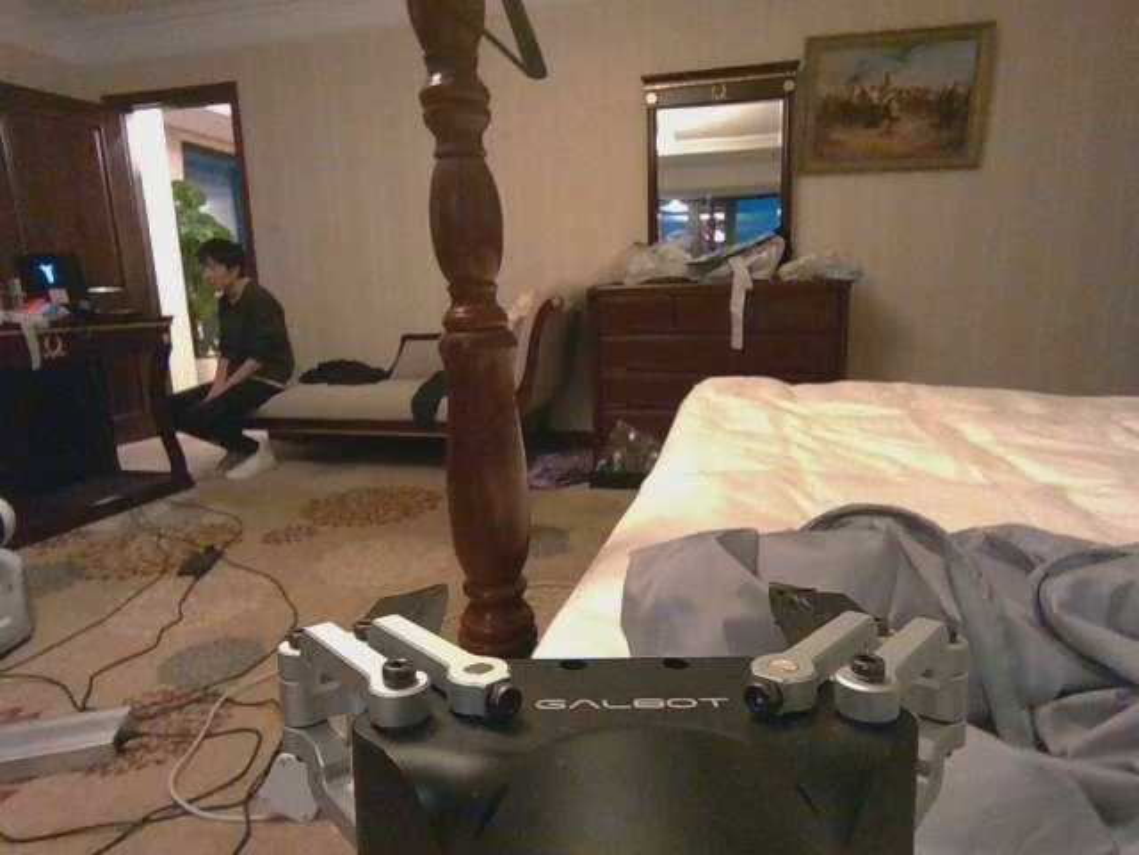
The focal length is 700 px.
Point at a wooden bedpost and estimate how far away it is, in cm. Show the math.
Position in the image: (488, 499)
Endpoints: (443, 330), (505, 325)
Span in pixels = √((505 - 443)² + (330 - 325)²) = 62 px
Physical span ≈ 7.0 cm
Distance = focal length × physical span / span in pixels = 700 × 7.0 / 62 = 79.0 cm
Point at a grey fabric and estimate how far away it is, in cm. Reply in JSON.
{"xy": [1042, 604], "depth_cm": 43.8}
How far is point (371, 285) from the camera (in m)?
4.145
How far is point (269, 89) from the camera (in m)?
4.041
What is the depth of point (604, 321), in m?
3.357
